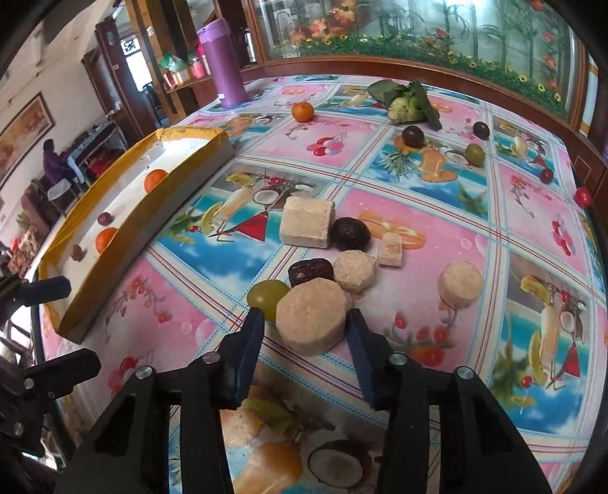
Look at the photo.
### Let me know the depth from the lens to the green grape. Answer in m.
Estimated at 0.124 m.

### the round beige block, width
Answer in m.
Somewhere near 0.037 m.

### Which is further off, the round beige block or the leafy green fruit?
The leafy green fruit, it's more distant.

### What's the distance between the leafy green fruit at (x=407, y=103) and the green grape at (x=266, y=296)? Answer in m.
I get 0.289 m.

